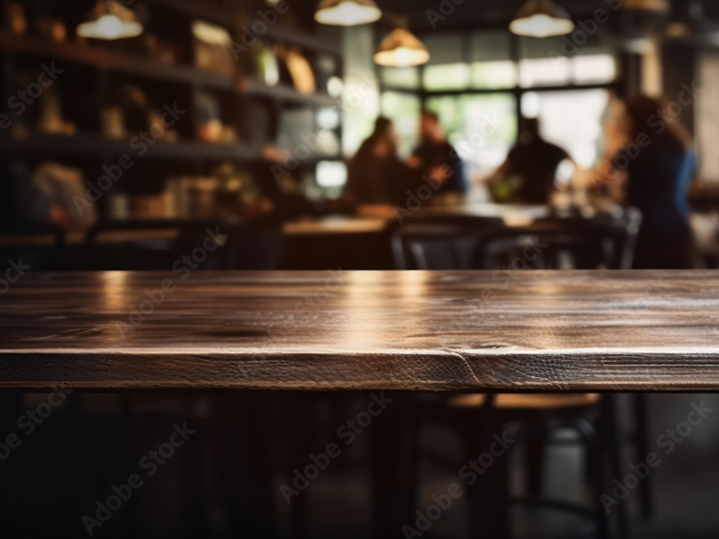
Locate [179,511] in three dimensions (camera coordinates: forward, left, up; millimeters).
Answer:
(1582, 337, -454)

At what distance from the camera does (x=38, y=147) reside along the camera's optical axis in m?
3.97

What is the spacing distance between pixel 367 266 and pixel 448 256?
8.26 ft

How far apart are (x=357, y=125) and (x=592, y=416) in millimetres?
3060

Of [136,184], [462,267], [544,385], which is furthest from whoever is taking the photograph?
[136,184]

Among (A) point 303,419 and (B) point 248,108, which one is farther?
(B) point 248,108

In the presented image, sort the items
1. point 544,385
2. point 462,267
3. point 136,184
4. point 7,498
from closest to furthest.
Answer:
1. point 544,385
2. point 7,498
3. point 462,267
4. point 136,184

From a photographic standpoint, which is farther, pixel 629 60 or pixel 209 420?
pixel 629 60

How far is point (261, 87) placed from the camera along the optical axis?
4.52 meters

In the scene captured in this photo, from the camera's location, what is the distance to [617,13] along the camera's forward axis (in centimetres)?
451

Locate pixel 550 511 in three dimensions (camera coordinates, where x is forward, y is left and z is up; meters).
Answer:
(1.93, -0.44, -0.56)

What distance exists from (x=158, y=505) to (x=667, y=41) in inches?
152

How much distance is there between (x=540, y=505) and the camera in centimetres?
188

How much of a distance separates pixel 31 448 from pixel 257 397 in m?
0.40

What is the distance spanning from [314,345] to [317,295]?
0.31m

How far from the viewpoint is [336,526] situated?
1.72 metres

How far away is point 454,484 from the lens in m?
1.78

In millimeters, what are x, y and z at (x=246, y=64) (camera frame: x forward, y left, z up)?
(4479, 598, 1087)

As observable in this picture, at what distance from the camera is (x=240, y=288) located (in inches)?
43.1

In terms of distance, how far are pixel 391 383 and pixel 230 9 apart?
4.11m

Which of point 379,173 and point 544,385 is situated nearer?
point 544,385

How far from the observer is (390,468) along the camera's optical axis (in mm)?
1821

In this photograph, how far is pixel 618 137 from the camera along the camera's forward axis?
4.27 meters
